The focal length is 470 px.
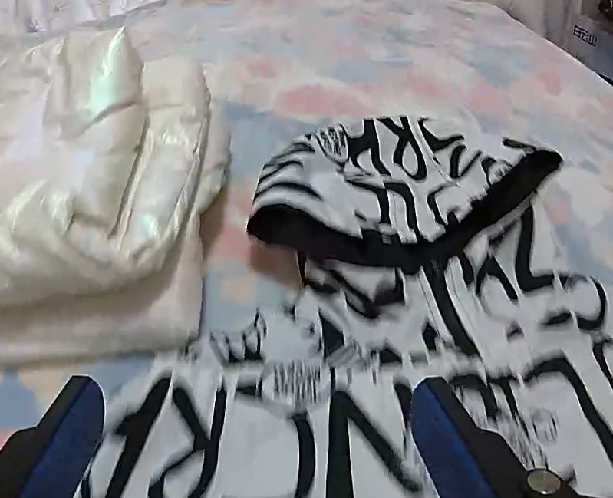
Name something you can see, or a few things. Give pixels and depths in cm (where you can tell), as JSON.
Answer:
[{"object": "black-and-white printed hoodie", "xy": [408, 431]}, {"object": "folded cream jacket", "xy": [70, 201], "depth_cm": 27.7}]

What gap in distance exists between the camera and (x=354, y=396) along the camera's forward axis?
308 millimetres

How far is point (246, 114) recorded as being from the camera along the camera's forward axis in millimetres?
589

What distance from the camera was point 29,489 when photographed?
64 mm

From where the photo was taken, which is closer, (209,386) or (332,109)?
(209,386)

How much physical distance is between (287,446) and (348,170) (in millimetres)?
298

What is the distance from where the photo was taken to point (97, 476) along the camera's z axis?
24.5 cm

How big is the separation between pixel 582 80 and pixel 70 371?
2.955ft

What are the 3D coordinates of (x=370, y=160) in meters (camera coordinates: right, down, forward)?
(0.073, -0.097, 0.521)

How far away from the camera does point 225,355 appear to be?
330 millimetres

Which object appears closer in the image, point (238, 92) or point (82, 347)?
point (82, 347)

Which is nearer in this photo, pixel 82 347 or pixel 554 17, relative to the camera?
pixel 82 347

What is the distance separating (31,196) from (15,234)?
0.035 meters

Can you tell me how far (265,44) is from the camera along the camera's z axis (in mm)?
770

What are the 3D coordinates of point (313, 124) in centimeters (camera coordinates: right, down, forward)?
(1.1, -15.2, 57.1)

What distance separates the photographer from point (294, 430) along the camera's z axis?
28.9 cm

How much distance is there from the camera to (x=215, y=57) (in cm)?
73.8

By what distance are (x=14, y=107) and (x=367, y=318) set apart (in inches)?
12.88
